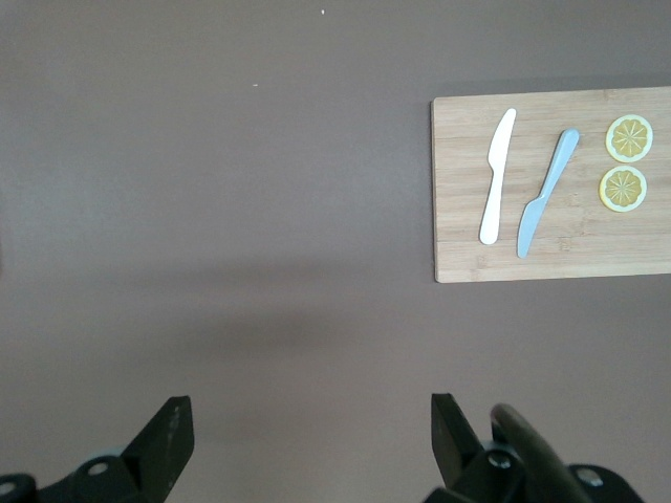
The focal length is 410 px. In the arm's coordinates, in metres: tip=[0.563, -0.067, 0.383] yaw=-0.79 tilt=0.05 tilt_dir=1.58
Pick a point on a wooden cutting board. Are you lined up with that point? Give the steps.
Wooden cutting board: at (461, 241)
Where the gripper would land: (338, 274)
Gap right in the image ≈ 0.162 m
Gap up in the image ≈ 0.042 m
Image right, in the arm's axes = (cos(yaw), sin(yaw)) = (cos(-0.79), sin(-0.79)) = (0.704, -0.710)
Image up, in the arm's axes = (-sin(yaw), cos(yaw)) = (0.710, 0.704)
Move = gap right * image right + gap up * image up = 0.162 * (0.704, -0.710) + 0.042 * (0.710, 0.704) = (0.144, -0.085) m
Target = tip + move = (0.563, -0.067) + (0.144, -0.085) = (0.707, -0.152) m
Length of the move = sqrt(0.144^2 + (-0.085)^2) = 0.167 m
Lined up (within 0.02 m)? 0.167 >= 0.02, so no
